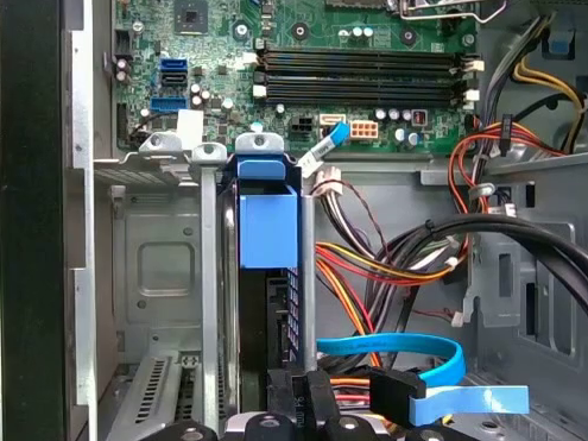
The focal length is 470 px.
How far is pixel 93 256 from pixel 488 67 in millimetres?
306

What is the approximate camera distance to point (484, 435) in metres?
0.24

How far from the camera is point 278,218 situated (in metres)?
0.17

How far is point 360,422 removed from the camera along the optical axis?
11.4cm

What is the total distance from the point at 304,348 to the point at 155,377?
126 mm

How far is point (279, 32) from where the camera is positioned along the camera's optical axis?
30.5cm

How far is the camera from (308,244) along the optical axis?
0.587 feet

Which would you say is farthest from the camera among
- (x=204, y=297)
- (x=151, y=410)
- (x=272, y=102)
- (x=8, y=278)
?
(x=272, y=102)

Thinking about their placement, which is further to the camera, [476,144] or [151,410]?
[476,144]

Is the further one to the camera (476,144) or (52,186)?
(476,144)

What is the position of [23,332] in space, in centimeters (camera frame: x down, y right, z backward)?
(3.4, -8.2, -13.7)

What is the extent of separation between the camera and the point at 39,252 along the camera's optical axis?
13.8cm

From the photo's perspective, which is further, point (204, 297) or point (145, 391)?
point (145, 391)

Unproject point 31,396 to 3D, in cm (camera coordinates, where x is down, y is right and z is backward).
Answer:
(5.4, -8.0, -13.8)

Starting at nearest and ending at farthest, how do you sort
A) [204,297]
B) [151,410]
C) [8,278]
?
[8,278], [204,297], [151,410]

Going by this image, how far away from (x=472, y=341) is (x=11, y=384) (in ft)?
0.98

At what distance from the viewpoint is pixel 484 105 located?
33.0 centimetres

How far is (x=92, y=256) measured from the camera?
0.15 m

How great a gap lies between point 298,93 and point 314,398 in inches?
8.50

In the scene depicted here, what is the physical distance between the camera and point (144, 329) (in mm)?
307

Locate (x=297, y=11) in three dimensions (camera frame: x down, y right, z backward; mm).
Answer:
(-138, 2, -307)

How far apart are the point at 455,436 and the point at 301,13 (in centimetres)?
27.4

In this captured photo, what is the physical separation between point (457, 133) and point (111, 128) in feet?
0.76
